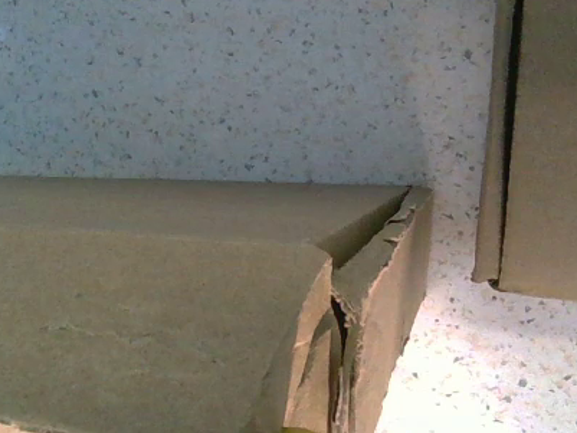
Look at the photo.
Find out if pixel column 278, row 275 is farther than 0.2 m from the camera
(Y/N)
N
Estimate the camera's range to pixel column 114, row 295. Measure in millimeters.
Close to 106 mm.
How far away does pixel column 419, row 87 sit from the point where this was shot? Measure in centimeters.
The camera is 24.9 cm from pixel column 419, row 87.
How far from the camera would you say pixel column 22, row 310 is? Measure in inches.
Its depth is about 4.1 in.
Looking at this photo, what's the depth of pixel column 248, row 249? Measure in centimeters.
11.6 cm, roughly.
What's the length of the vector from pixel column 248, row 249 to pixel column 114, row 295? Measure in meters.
~0.028 m
